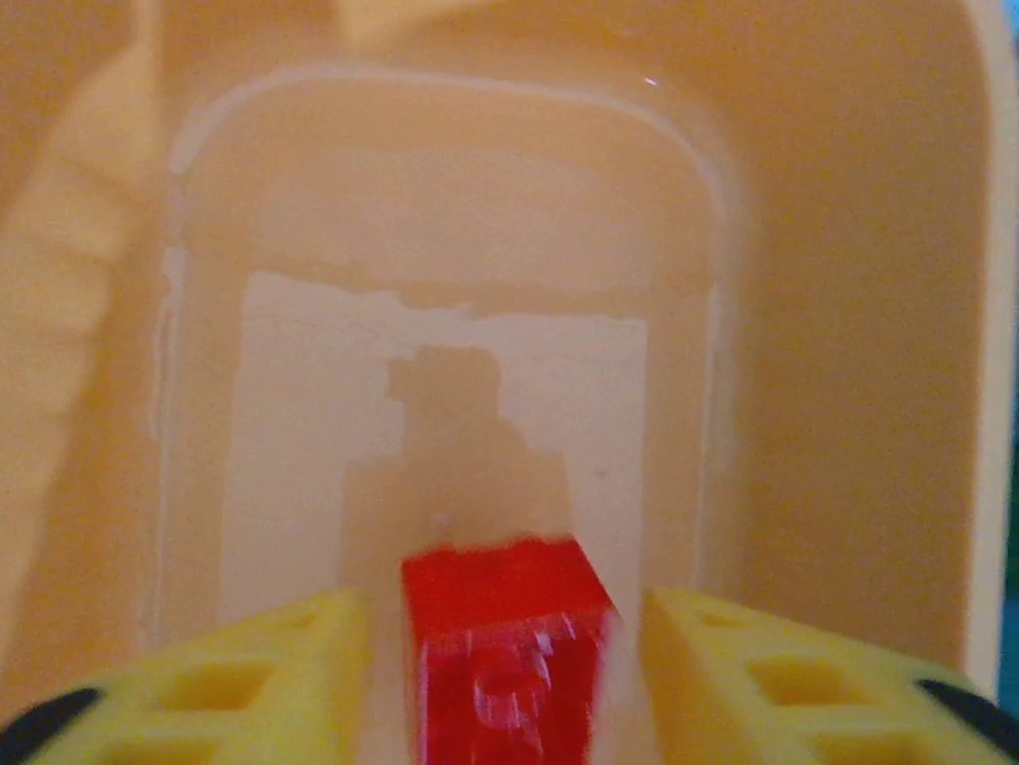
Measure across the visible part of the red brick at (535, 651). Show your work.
True size: about 3.2 cm
Edges: (414, 651), (605, 651)
Size in pixels = 605 - 414 = 191 px
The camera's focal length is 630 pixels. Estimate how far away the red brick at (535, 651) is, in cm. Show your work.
Distance = focal length * true size / size in pixels = 630 * 3.2 / 191 = 10.6 cm
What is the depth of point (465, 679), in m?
0.101
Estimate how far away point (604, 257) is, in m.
0.155
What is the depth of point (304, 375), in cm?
14.6
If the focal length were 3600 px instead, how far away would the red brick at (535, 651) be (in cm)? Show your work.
Distance = focal length * true size / size in pixels = 3600 * 3.2 / 191 = 60.3 cm
